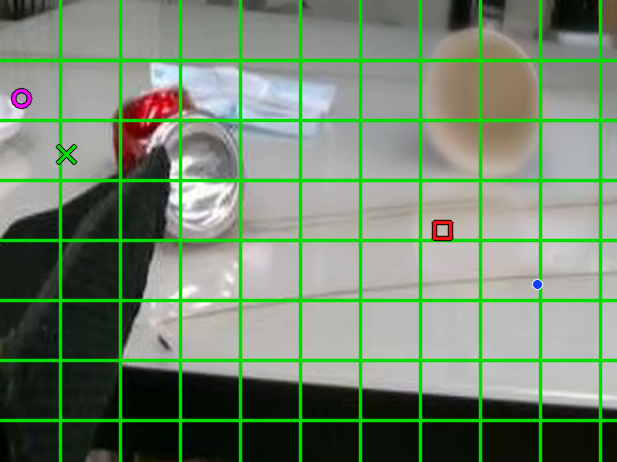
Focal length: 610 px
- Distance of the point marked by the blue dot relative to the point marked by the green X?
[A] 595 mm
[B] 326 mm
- B
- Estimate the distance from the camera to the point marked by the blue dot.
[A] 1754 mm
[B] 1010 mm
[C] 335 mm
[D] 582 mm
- C
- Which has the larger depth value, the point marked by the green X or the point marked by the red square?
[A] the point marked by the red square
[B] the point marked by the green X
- B
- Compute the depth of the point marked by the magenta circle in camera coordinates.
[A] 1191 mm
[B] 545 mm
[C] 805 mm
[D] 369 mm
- B
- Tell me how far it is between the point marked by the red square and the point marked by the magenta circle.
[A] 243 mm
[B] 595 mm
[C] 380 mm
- C
